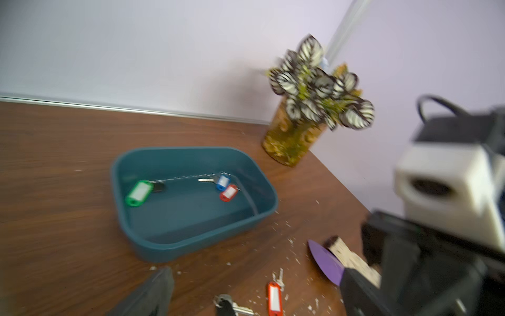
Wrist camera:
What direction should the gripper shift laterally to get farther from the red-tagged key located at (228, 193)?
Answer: right
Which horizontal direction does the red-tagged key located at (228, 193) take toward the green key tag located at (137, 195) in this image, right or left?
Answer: left
